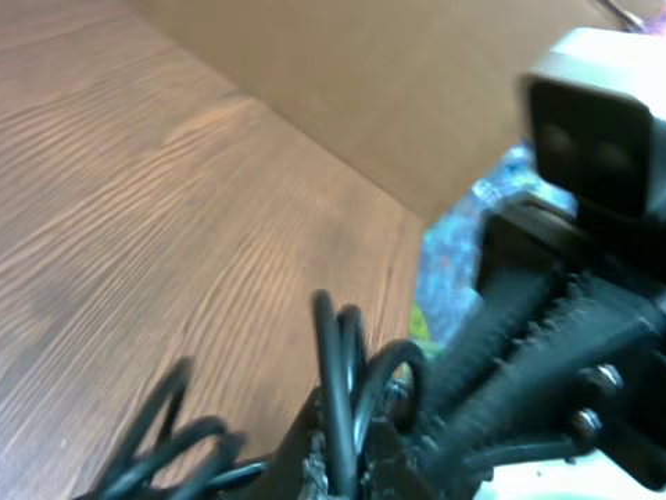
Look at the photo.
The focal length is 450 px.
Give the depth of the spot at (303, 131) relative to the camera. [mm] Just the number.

824

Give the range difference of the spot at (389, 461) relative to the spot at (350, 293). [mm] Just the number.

-563

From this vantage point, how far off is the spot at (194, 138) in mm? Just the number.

656

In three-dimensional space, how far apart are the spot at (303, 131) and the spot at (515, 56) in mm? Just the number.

372

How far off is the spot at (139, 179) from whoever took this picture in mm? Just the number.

552

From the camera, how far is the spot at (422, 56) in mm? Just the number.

700

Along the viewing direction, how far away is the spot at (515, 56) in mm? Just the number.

665

